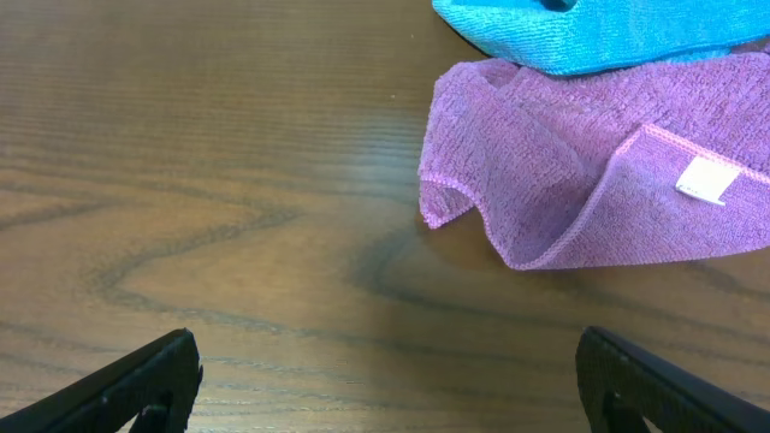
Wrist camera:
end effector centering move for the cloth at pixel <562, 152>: Right: 10.0 cm; up: 1.2 cm.
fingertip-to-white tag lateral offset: Right: 17.7 cm.
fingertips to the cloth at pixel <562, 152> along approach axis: 14.2 cm.
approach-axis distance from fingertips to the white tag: 13.0 cm.
